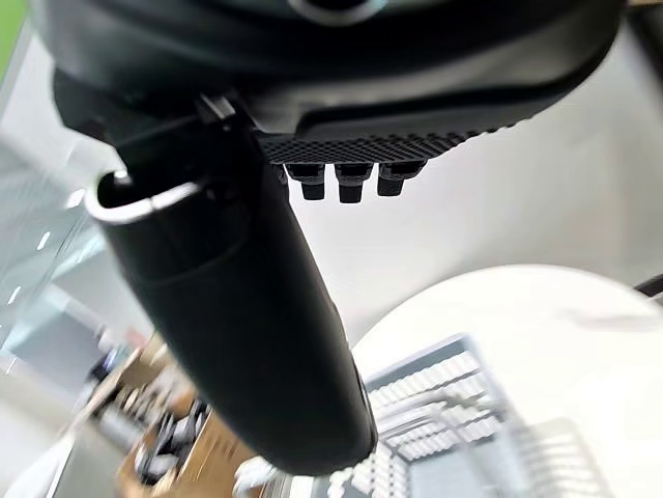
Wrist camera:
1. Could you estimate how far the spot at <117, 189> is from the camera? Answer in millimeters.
51 mm
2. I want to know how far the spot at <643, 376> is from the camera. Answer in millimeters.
396 mm
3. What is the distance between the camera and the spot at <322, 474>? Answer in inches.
3.1 in
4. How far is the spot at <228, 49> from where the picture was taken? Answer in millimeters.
43 mm
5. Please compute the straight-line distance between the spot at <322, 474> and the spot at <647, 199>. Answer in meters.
0.930 m
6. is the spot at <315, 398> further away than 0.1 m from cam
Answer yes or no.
no
